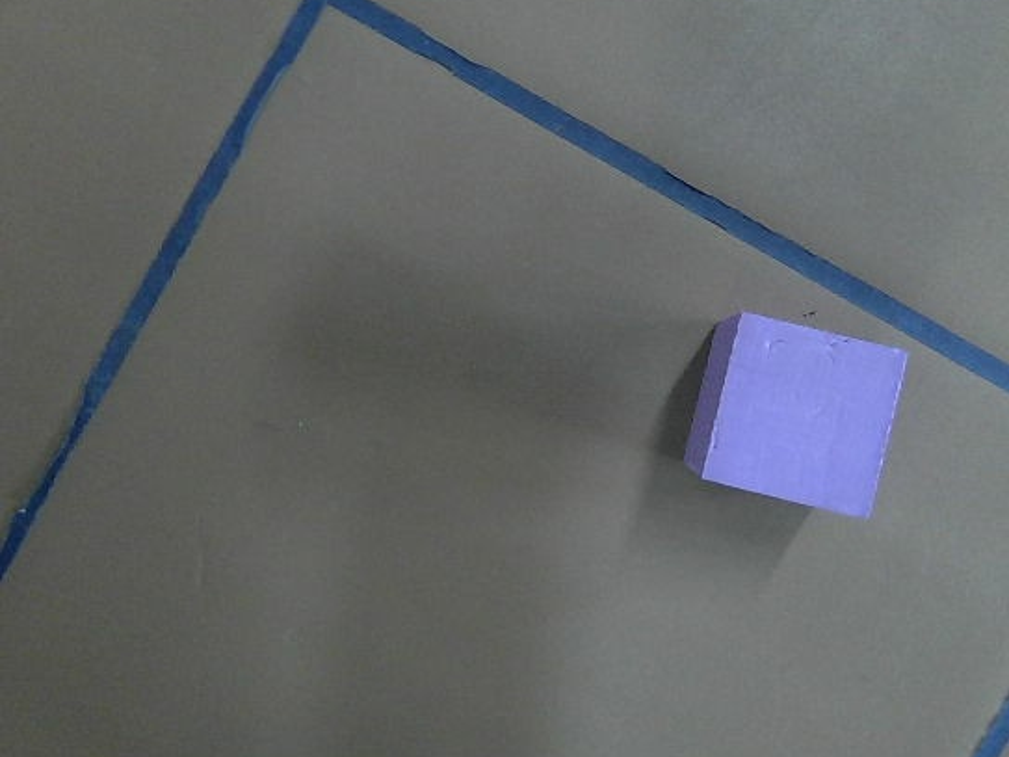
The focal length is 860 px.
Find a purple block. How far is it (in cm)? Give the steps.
Pixel: (794, 411)
Opposite edges: (775, 495), (814, 330)
Span in the image = √((814 - 775)² + (495 - 330)²) = 170 px
Actual span ≈ 5.8 cm
Depth = focal length · actual span / span in the image = 860 · 5.8 / 170 = 29.3 cm
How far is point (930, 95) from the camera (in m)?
0.35
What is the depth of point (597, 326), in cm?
35.4
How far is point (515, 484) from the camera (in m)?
0.36
